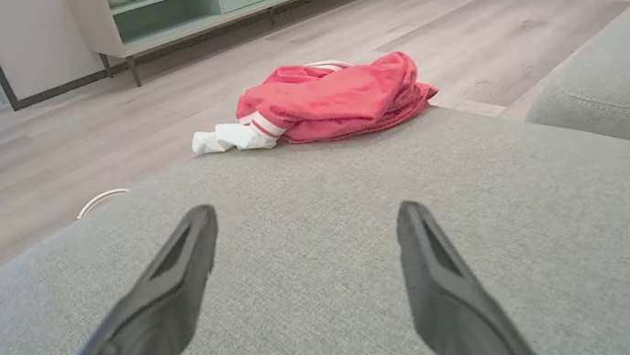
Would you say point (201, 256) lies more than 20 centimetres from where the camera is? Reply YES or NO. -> NO
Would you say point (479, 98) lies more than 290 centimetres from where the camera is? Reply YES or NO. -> NO
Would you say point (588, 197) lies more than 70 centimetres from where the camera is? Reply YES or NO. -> NO
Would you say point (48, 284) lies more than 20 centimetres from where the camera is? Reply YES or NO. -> YES
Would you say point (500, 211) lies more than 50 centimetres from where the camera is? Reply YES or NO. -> NO
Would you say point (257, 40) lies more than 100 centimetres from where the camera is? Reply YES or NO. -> YES
